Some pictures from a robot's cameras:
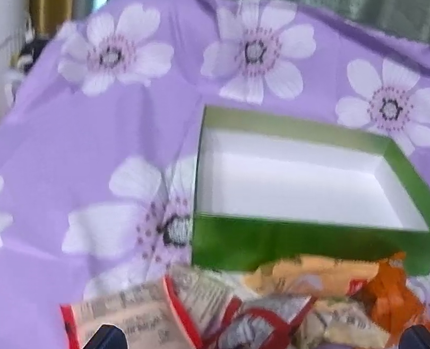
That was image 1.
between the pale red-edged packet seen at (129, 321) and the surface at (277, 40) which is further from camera The surface at (277, 40), it's more distant.
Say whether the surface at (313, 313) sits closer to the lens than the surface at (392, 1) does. Yep
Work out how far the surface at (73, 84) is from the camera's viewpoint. It's about 54.5 centimeters away.
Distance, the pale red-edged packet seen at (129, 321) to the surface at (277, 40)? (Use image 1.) Best guess: 57.1 centimeters.
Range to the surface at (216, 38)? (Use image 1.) Around 60.6 centimeters.
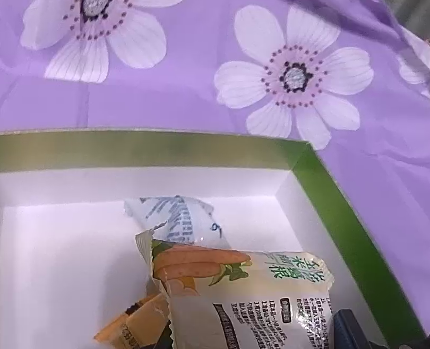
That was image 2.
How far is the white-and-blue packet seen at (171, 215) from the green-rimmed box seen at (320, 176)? Around 12.8 centimeters.
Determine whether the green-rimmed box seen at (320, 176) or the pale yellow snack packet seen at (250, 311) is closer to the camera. Looks like the pale yellow snack packet.
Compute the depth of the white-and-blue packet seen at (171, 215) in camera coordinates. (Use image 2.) It's roughly 19.9 centimeters from the lens.
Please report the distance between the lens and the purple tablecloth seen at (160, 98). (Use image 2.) 39.9 centimeters from the camera.
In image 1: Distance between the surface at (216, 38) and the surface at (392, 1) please About 72.9 centimeters, straight-line.
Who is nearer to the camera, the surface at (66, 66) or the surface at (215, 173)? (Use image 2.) Looks like the surface at (215, 173).
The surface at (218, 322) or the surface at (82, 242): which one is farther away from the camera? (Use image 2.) The surface at (82, 242) sits farther back.
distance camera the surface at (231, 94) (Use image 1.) Depth: 64.4 centimeters.
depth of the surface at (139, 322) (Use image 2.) It's 15.2 centimeters away.
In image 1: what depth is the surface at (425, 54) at Somewhere near 54.1 centimeters.
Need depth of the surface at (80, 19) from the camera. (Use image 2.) It's roughly 36.8 centimeters from the lens.
